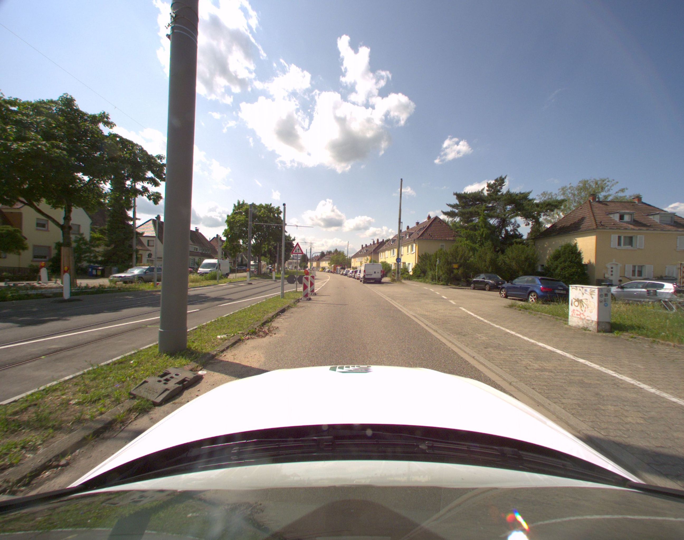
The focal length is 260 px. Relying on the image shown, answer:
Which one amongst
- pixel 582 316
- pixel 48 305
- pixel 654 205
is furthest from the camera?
pixel 654 205

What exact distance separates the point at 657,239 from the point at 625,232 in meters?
3.36

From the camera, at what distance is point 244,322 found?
7.01m

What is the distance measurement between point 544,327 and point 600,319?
3.71 ft

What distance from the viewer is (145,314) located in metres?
8.76

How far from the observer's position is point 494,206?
35.3m

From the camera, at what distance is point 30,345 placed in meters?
5.19

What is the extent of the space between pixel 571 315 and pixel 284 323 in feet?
25.8

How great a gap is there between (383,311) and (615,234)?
3118cm

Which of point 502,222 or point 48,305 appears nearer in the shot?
point 48,305

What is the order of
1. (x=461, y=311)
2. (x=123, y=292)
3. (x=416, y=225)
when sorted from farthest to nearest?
(x=416, y=225) → (x=123, y=292) → (x=461, y=311)

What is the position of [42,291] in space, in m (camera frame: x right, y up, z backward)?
(-13.29, -0.98, -11.18)

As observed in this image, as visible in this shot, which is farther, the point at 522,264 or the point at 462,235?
the point at 462,235

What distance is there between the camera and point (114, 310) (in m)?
9.32

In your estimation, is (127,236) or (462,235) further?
(462,235)

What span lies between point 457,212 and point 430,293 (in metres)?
25.9

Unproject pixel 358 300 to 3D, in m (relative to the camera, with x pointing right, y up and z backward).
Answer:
(0.59, -1.57, -12.82)

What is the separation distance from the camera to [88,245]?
27.2m

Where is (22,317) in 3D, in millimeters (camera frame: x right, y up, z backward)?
(-9825, -1464, -7757)

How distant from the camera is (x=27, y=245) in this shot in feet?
67.8

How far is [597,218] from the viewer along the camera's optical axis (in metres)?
27.1

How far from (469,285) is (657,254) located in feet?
61.3

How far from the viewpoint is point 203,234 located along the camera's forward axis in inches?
2522
